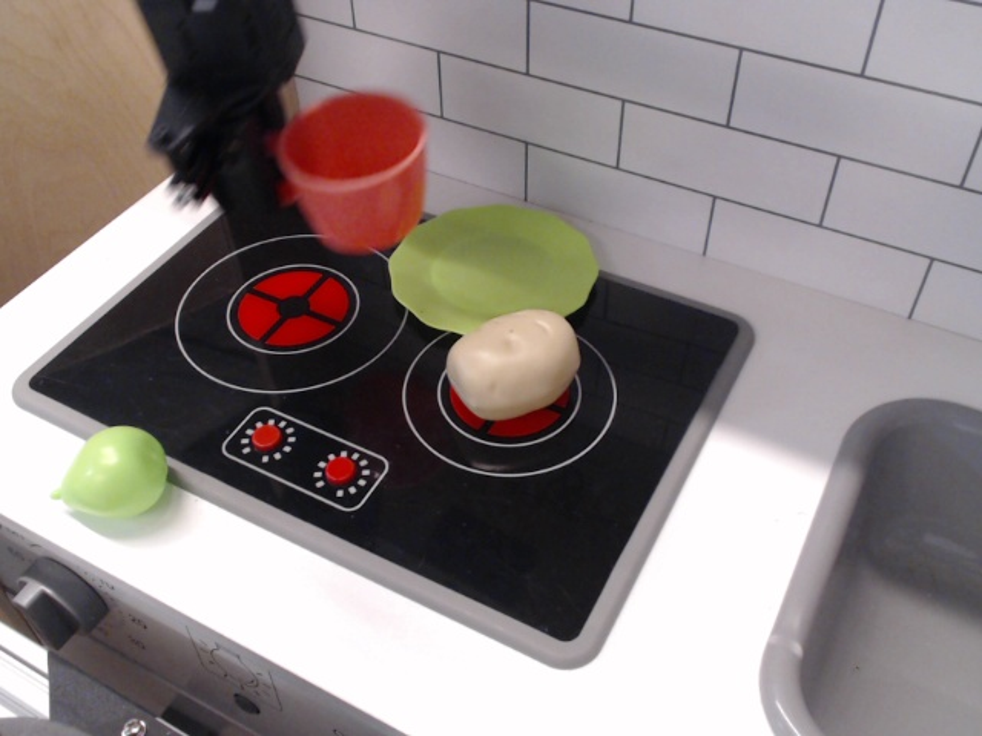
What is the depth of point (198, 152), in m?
0.35
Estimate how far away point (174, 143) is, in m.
0.32
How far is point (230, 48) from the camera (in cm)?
33.0
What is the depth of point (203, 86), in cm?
34.0
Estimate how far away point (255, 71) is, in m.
0.34
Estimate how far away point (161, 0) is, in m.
0.32
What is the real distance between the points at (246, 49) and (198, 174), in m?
0.05
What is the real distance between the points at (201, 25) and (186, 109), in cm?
2.9
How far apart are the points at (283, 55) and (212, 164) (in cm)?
4.9
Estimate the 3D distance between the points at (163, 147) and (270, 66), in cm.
4.9
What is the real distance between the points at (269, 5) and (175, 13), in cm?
3.3
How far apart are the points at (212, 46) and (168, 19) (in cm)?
1.7
